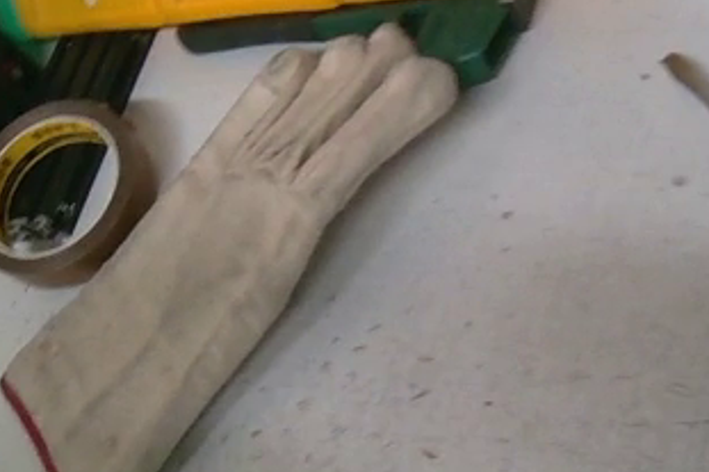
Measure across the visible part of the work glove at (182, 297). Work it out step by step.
Physical size ~ 24.4 cm
Edge pixels: (48, 470), (394, 26)
Size in the image = sqrt((394 - 48)**2 + (470 - 26)**2) = 563 px
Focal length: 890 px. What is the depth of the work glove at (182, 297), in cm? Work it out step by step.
Depth = focal length * physical size / size in the image = 890 * 24.4 / 563 = 38.6 cm
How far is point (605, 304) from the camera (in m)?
0.325
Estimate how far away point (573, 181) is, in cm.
35.6
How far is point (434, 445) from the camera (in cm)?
32.7
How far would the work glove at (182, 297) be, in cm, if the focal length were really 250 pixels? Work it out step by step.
Depth = focal length * physical size / size in the image = 250 * 24.4 / 563 = 10.8 cm
